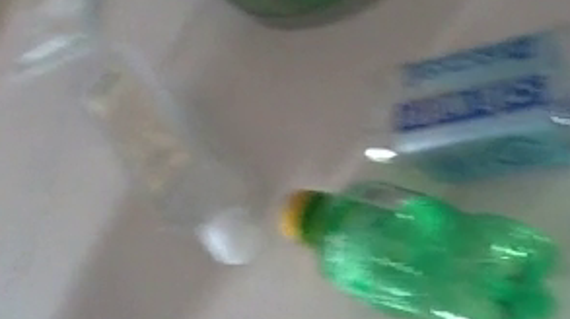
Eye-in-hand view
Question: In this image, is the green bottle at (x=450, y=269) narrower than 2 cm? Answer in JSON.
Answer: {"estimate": false}

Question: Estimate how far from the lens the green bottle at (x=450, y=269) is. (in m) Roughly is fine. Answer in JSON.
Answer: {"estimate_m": 0.33}

